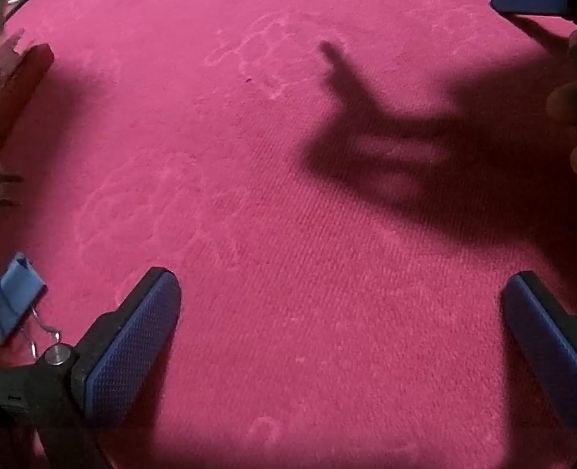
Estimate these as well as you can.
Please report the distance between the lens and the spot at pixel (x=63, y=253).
13.3 cm
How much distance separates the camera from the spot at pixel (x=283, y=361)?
11.1 cm
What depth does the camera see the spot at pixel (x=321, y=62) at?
16.4 cm
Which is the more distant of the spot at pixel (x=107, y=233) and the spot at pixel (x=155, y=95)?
the spot at pixel (x=155, y=95)
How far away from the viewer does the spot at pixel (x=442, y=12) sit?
17.5 cm
